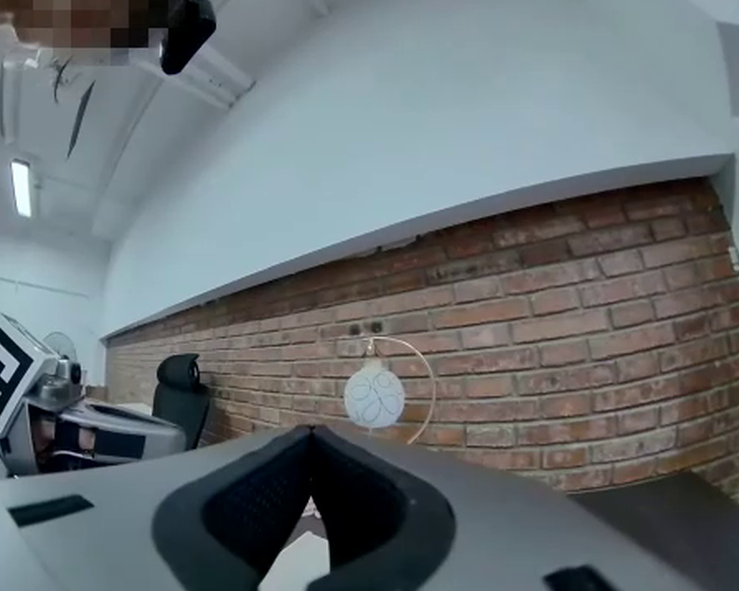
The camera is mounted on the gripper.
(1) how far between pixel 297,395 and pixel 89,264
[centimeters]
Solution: Close to 463.1 centimeters.
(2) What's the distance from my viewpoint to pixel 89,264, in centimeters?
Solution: Around 246.4 centimeters.
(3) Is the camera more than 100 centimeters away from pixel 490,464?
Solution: No
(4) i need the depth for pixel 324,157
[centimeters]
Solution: Maybe 75.9 centimeters.
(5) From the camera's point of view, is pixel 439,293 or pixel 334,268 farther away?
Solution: Farther: pixel 334,268
